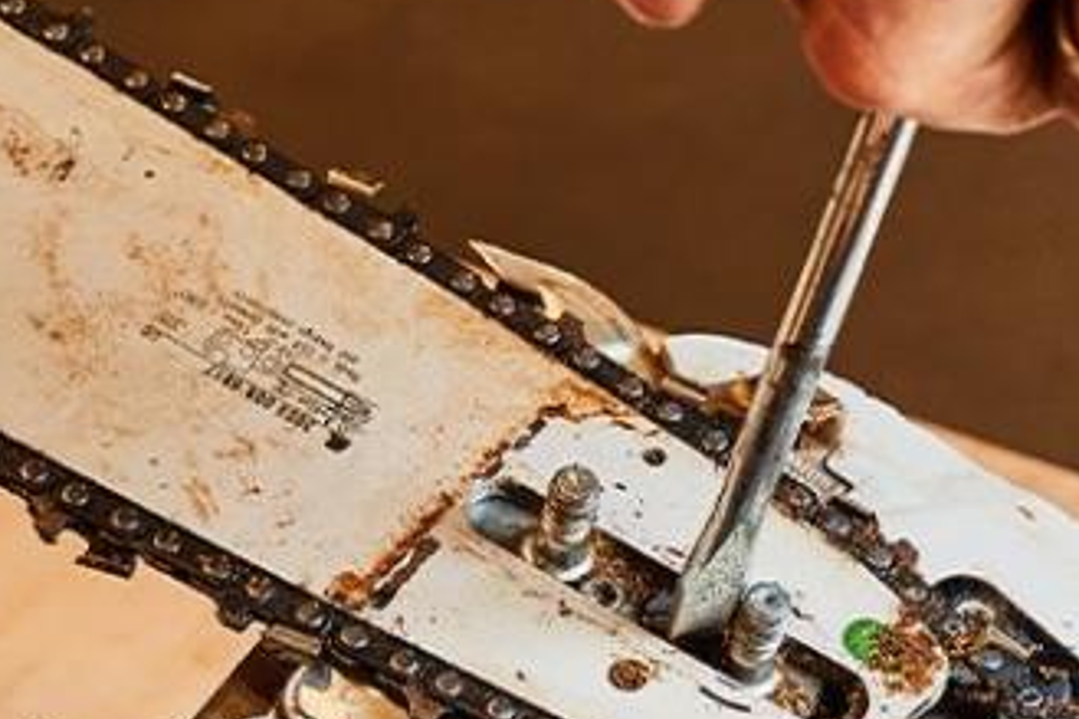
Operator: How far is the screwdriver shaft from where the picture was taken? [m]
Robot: 0.700 m
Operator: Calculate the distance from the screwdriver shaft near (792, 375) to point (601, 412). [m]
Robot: 0.052 m
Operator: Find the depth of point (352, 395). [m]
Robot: 0.733 m
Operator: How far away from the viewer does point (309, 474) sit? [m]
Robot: 0.724 m
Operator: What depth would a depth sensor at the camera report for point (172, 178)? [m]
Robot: 0.751 m
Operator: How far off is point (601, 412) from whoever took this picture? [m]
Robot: 0.743 m
